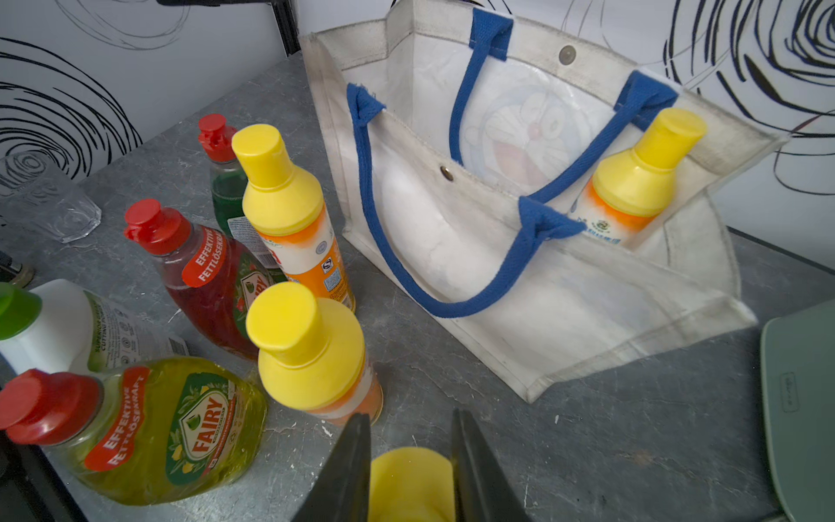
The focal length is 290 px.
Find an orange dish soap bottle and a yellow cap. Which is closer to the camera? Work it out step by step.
Orange dish soap bottle: at (285, 209), depth: about 19.1 cm
Yellow cap: at (305, 332), depth: about 11.3 cm
Compare the depths: 11.3 < 19.1
Closer: yellow cap
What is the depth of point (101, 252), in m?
0.414
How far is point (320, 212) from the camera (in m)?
0.210
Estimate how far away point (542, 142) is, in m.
0.303
